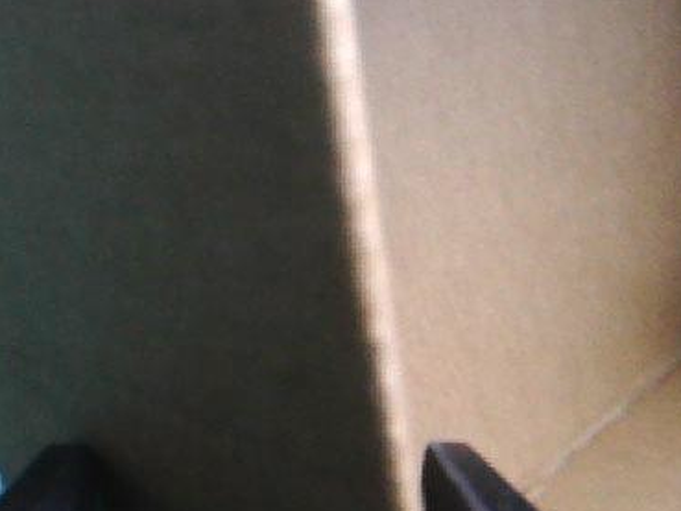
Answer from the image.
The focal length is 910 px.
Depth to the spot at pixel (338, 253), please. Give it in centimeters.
approximately 7.9 centimeters
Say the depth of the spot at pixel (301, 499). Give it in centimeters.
approximately 9.4 centimeters
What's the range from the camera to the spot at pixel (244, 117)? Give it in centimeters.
approximately 8.0 centimeters
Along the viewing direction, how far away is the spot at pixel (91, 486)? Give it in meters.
approximately 0.109 meters
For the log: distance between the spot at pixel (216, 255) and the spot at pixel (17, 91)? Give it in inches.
approximately 1.2 inches
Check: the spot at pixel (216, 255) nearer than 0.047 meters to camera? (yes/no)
no
